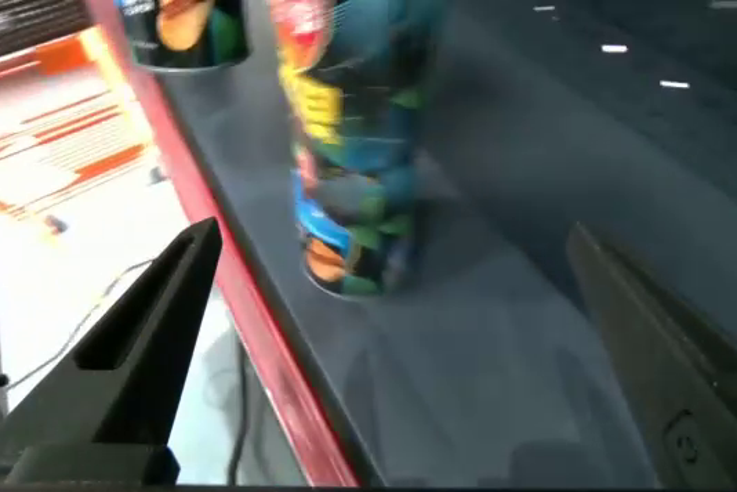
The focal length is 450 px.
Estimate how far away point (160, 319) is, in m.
0.087
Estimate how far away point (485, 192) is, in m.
0.316
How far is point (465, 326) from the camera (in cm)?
25.8
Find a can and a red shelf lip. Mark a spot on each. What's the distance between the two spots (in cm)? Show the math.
Can: pixel (184, 33), depth ≈ 23.0 cm
Red shelf lip: pixel (313, 440), depth ≈ 23.2 cm
Difference across the image ≈ 21.9 cm
Depth difference = 23.2 - 23.0 = 0.2 cm
Distance = sqrt(difference across the image^2 + depth difference^2) = sqrt(21.9^2 + 0.2^2) = 21.9 cm
